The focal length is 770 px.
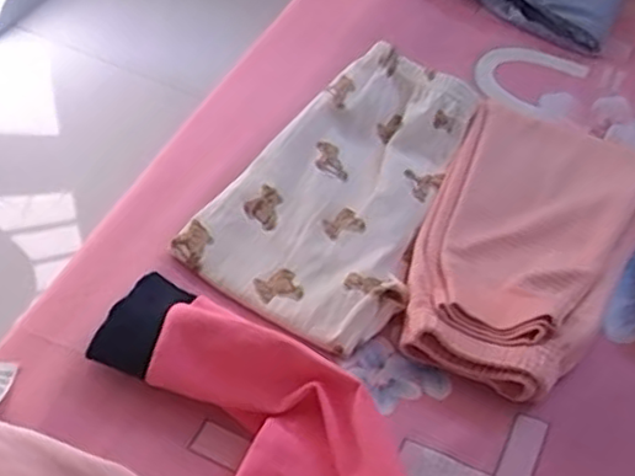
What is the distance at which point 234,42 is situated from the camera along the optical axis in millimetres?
1407

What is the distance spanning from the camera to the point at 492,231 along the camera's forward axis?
0.565 m

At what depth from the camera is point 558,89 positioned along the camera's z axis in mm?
710

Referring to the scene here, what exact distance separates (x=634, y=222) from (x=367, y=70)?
0.799ft

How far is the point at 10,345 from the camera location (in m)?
0.491

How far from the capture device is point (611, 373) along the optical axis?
1.649ft

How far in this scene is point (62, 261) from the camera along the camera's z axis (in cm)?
181.4

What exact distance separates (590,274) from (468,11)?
1.105 feet

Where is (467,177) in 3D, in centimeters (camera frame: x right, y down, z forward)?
(11.5, -4.6, 59.0)

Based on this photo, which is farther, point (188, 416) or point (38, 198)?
point (38, 198)

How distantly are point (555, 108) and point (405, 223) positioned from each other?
21.7cm

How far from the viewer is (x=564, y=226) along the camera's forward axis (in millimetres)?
568

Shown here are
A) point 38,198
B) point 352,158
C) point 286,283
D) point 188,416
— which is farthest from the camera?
point 38,198

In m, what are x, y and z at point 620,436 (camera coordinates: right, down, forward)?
(0.188, 0.123, 0.479)

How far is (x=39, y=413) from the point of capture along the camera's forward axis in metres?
0.449

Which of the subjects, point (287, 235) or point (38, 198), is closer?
point (287, 235)

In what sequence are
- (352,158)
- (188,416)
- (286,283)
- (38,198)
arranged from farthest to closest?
(38,198), (352,158), (286,283), (188,416)

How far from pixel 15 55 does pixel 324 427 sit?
1.194 metres

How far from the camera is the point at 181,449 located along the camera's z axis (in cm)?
45.2

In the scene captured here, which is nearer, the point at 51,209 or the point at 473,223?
the point at 473,223

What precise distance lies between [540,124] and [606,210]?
0.101m

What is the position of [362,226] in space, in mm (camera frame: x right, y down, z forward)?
(32, -8, 550)

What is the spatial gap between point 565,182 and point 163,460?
1.198ft
